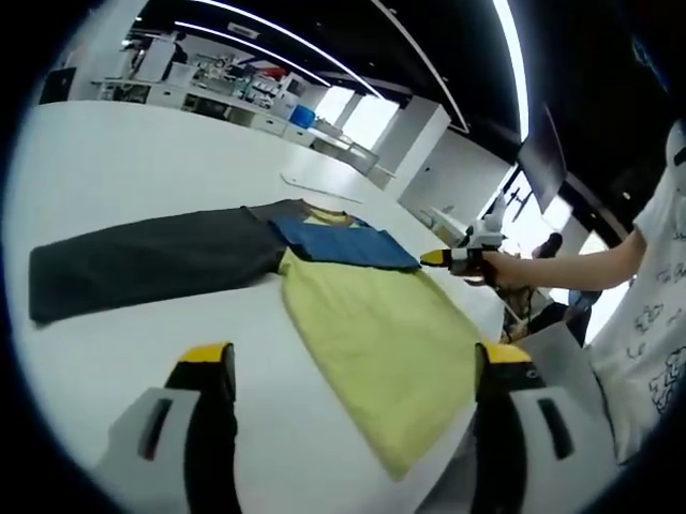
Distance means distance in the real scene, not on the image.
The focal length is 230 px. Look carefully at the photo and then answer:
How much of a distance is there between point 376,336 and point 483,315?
1.413 feet

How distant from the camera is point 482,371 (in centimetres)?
8.1

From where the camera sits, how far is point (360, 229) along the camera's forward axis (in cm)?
49.4

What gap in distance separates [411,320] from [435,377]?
0.097 metres

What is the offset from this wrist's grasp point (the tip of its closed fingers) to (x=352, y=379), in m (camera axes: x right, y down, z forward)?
(0.002, 0.067, 0.058)

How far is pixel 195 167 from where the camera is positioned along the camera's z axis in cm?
32.5

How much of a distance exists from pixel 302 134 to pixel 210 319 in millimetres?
2627

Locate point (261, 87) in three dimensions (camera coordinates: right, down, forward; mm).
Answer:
(-2379, -4239, 4340)

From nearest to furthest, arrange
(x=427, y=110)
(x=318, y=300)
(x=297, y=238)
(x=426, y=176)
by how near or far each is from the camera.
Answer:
(x=318, y=300)
(x=297, y=238)
(x=427, y=110)
(x=426, y=176)

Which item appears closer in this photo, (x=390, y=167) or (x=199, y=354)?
(x=199, y=354)

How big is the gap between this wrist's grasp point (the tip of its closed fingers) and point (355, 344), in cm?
10.9

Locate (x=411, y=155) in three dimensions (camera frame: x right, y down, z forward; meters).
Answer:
(1.193, -1.961, 4.253)

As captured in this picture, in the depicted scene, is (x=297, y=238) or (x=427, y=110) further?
(x=427, y=110)

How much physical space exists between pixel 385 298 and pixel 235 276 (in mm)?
213

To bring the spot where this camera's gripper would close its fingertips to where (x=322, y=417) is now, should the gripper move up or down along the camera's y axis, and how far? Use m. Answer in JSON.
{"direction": "down", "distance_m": 0.078}

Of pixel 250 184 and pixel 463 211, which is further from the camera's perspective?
pixel 463 211

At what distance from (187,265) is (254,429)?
0.158 meters

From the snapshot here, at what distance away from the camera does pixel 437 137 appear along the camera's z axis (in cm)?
432.8

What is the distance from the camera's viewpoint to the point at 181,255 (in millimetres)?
178

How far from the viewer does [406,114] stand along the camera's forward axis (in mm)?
4174

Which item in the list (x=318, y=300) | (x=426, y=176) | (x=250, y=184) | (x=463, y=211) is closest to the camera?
(x=318, y=300)

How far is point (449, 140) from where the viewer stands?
15.580ft

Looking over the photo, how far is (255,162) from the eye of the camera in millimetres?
513

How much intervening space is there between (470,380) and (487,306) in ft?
1.374

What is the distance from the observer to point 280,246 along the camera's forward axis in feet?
0.926

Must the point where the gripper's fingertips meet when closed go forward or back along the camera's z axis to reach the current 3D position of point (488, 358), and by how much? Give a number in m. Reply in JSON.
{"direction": "back", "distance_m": 0.039}

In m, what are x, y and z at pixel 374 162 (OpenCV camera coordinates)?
(0.286, -1.181, 2.832)
